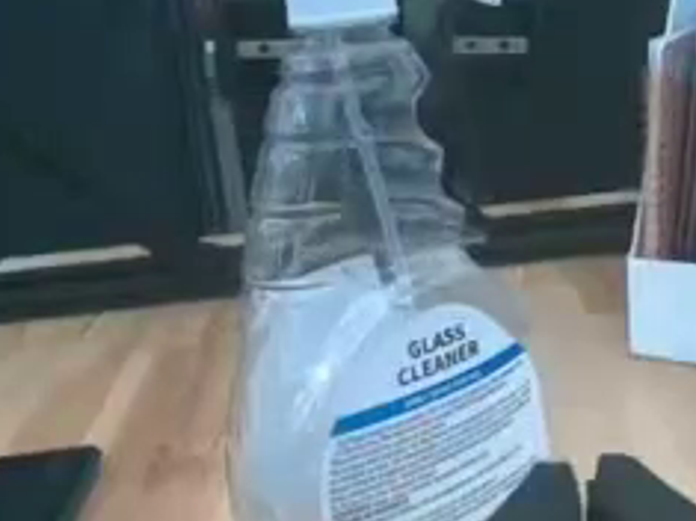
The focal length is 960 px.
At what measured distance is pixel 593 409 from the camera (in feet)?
1.639

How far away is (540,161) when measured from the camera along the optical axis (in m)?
0.828

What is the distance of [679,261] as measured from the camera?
52.7 cm

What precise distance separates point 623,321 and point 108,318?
38.2cm

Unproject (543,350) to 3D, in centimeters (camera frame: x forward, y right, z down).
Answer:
(58.1, 12.1, 5.6)

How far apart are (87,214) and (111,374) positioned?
0.717 feet

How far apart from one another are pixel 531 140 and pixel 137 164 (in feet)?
1.064

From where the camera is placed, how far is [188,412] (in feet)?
1.865

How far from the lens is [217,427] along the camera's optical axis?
546mm

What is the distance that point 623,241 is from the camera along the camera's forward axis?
0.760 meters

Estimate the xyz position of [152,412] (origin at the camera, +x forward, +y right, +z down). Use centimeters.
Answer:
(57.5, -11.1, 9.0)

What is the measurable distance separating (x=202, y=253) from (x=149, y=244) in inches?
1.81

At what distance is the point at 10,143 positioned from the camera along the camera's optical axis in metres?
0.787

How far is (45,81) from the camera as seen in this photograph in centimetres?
78.3

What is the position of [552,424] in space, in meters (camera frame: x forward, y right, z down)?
(0.491, 0.108, 0.086)

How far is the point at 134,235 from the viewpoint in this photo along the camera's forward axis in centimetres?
81.1
